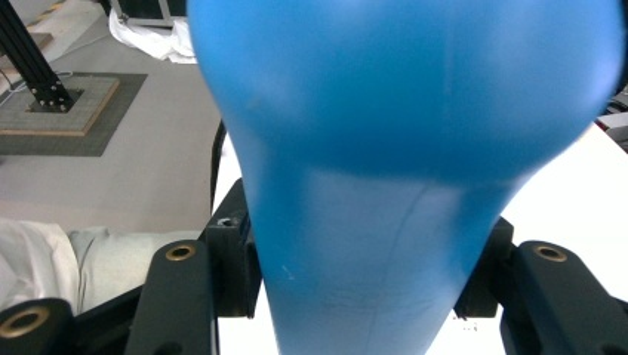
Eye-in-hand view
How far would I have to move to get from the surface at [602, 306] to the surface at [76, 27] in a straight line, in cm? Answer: They're about 245.7 centimeters apart.
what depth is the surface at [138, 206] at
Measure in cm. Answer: I'd estimate 110.3 centimeters.
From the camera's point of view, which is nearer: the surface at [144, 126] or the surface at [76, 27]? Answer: The surface at [144, 126], by the look of it.
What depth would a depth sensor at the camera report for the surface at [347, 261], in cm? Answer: 5.7 centimeters.
